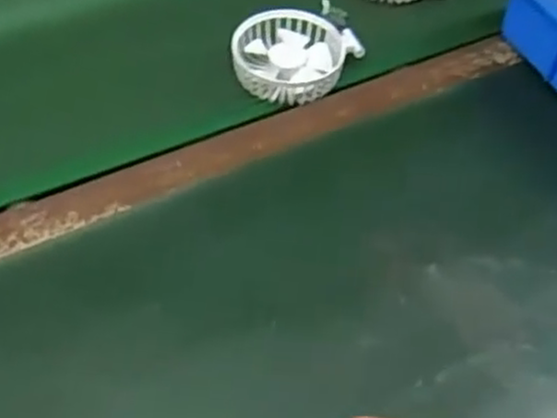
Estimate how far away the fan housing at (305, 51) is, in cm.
60.8
